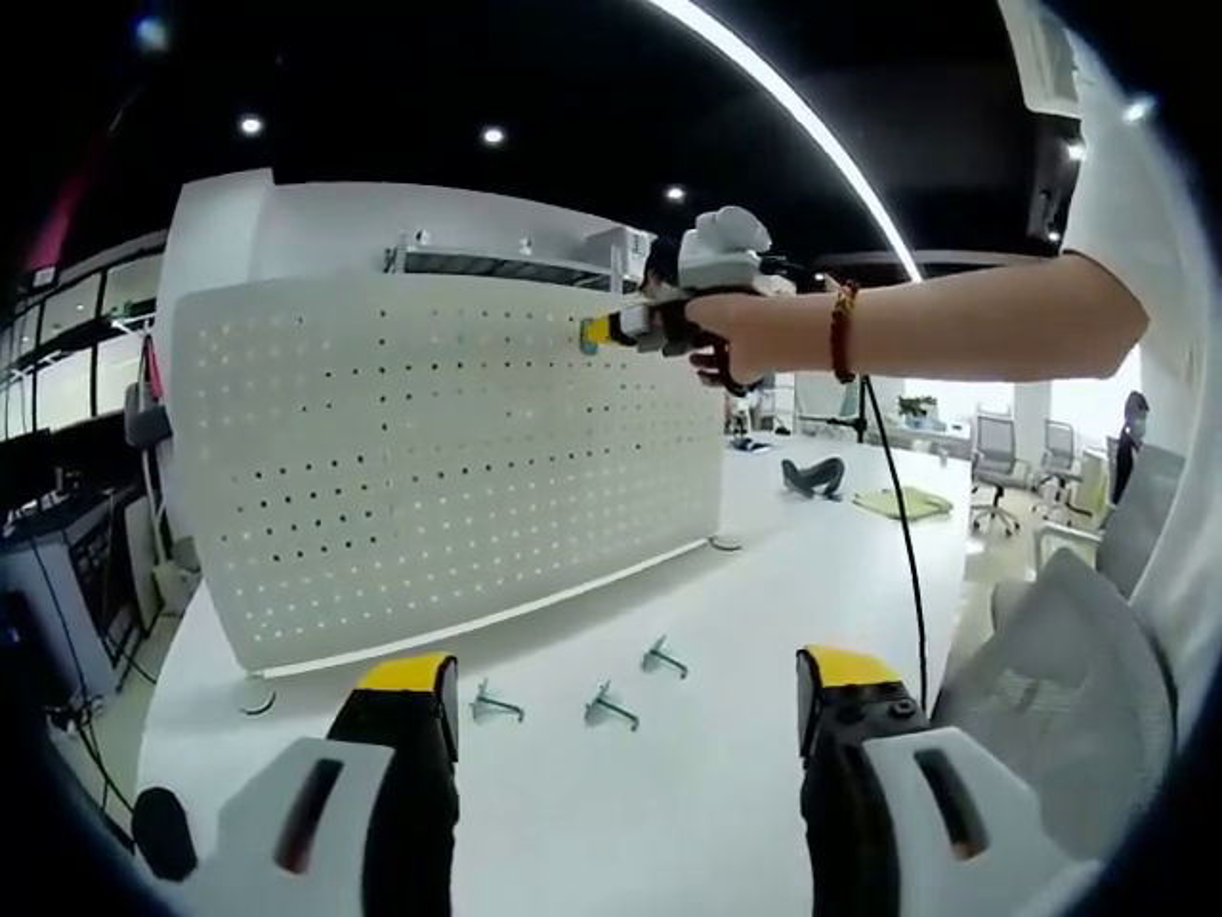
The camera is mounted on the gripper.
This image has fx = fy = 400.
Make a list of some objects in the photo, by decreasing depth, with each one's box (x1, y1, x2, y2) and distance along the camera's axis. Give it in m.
potted plant: [897, 395, 938, 430]; 3.153 m
black curved object: [781, 457, 846, 501]; 0.932 m
green cloth: [853, 487, 953, 522]; 0.768 m
white pegboard: [172, 275, 724, 671]; 0.314 m
beaded bracelet: [831, 281, 859, 384]; 0.207 m

